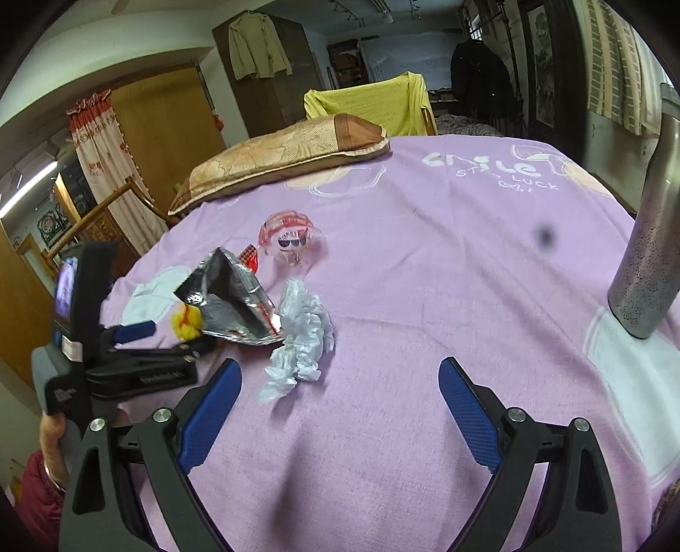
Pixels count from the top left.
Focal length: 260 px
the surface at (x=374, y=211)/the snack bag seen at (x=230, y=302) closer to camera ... the snack bag seen at (x=230, y=302)
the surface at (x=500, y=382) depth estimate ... 141 mm
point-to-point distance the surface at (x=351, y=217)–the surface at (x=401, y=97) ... 999 mm
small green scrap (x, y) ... no small green scrap in view
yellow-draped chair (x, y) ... (x=374, y=102)
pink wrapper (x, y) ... (x=289, y=238)
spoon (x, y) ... not in view
